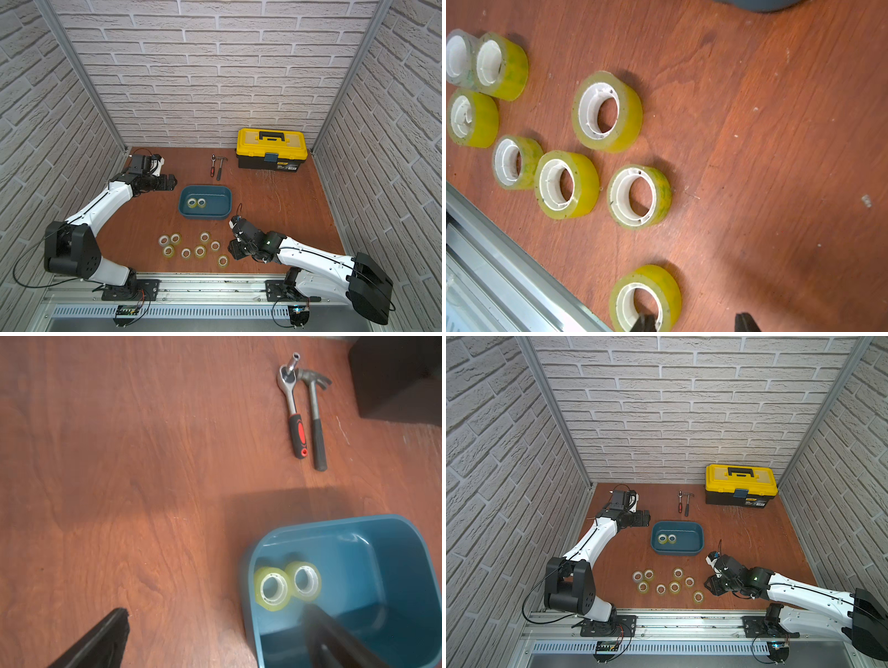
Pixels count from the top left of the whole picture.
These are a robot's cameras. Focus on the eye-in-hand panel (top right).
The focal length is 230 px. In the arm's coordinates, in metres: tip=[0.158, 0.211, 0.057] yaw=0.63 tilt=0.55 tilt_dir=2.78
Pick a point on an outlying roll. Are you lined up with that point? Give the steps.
Outlying roll: at (668, 292)
Spot straight below the gripper: (727, 285)
Offset right in the image ≈ -0.035 m
Offset up in the image ≈ -0.004 m
Image right, in the arm's axes = (cos(yaw), sin(yaw)) = (cos(0.63), sin(0.63)) = (0.808, 0.589)
Image up, in the arm's axes = (-sin(yaw), cos(yaw)) = (-0.589, 0.808)
Move = offset right * image right + offset up * image up = -0.035 * (0.808, 0.589) + (-0.004) * (-0.589, 0.808) = (-0.026, -0.024) m
New position = tip + move = (0.158, 0.211) + (-0.026, -0.024) = (0.132, 0.187) m
Length of the move = sqrt((-0.026)^2 + (-0.024)^2) = 0.035 m
Lined up (within 0.02 m)? 0.035 >= 0.02, so no
